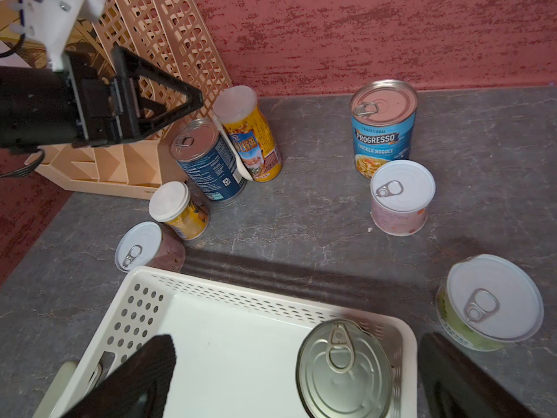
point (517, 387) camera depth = 24.9 cm
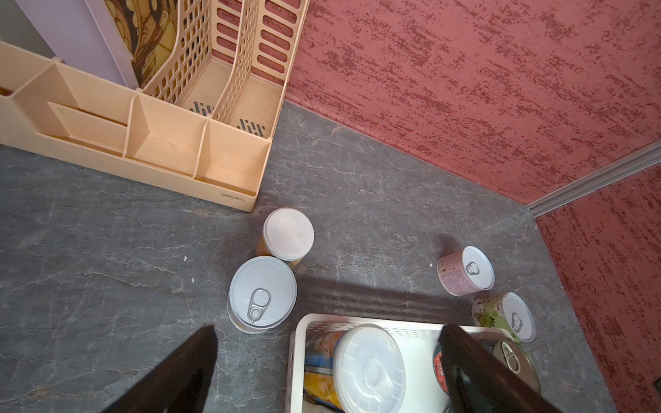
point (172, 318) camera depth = 26.9 cm
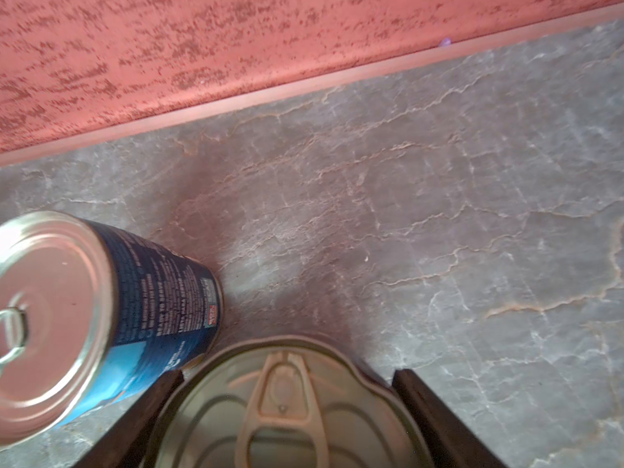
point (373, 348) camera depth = 19.4 cm
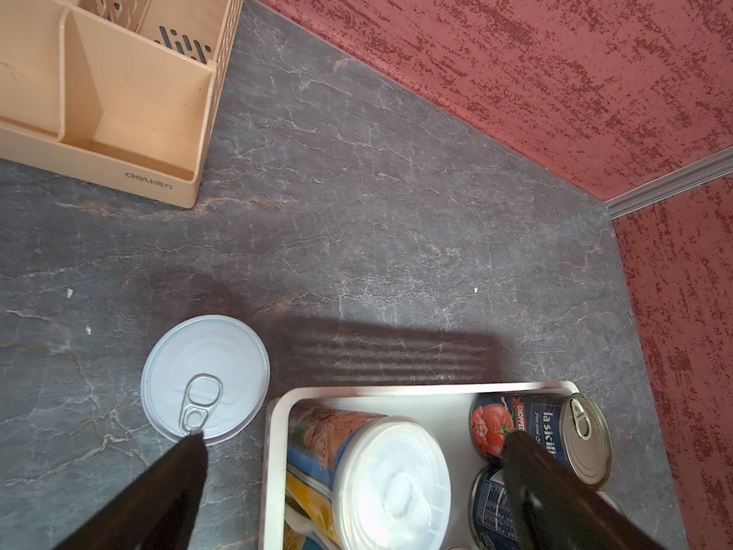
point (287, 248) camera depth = 31.1 cm
